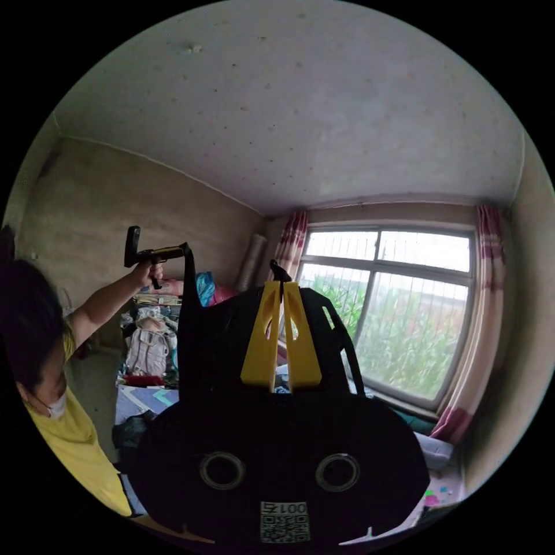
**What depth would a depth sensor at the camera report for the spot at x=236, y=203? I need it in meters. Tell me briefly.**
3.21 m.

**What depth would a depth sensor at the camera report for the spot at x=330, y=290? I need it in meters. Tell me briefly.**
2.53 m.

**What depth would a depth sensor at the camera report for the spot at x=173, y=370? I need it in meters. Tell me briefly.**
1.34 m.

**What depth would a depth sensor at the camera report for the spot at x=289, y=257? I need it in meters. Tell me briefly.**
2.81 m.

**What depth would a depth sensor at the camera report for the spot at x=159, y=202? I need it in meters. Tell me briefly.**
2.23 m.

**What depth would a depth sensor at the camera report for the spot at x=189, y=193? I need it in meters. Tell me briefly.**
2.55 m.

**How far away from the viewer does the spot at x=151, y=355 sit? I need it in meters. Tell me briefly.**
It's about 1.19 m away.

